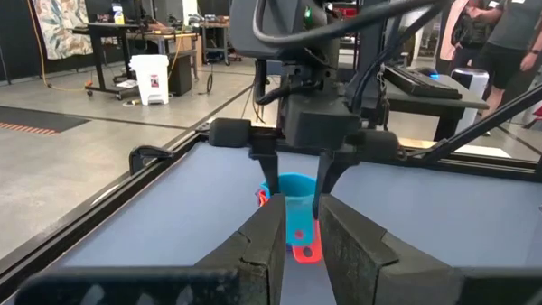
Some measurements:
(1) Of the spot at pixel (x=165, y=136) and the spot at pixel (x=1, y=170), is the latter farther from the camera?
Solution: no
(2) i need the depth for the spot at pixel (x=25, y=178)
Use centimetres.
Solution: 214
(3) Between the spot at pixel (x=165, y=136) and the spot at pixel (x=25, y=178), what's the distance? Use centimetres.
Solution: 114
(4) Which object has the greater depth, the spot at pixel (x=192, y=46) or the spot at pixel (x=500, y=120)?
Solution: spot at pixel (x=192, y=46)
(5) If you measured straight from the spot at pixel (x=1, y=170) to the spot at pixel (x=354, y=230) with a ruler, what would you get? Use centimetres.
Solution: 296
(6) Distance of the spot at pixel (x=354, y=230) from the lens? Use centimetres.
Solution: 7
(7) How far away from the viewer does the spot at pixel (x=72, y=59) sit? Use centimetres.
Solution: 517
